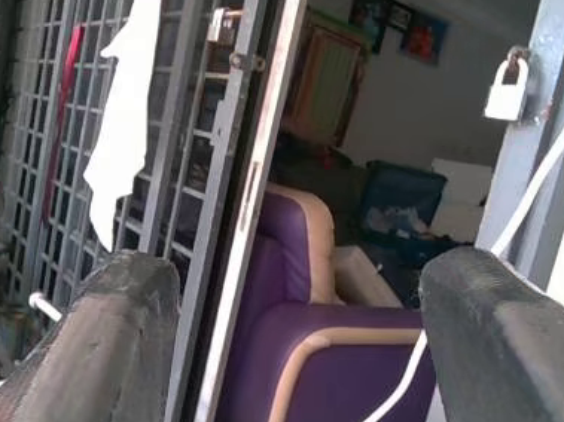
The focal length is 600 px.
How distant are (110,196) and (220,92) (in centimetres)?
42.4

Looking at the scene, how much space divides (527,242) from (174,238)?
860mm

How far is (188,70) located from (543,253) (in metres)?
0.891

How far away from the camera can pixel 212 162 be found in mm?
1292

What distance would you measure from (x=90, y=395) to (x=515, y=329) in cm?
4.9

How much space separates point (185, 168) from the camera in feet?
4.512

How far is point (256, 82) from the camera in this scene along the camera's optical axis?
135.1cm

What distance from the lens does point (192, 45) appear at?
134.4 centimetres

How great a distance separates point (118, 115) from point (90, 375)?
51.88 inches

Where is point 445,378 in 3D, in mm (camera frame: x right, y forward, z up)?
(25, 92, -26)

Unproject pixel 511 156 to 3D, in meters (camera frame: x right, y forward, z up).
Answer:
(0.280, 0.754, 0.066)

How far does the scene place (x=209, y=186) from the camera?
129.3 centimetres

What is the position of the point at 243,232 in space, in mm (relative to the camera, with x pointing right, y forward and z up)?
(-90, 1397, -50)

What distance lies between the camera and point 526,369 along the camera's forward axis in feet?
0.218

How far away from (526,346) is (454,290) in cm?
2.0

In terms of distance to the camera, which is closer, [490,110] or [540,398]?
[540,398]

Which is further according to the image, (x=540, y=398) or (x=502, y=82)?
(x=502, y=82)

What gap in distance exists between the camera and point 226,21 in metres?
1.291

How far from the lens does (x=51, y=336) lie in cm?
7.1

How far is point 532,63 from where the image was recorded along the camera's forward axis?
74.9 centimetres
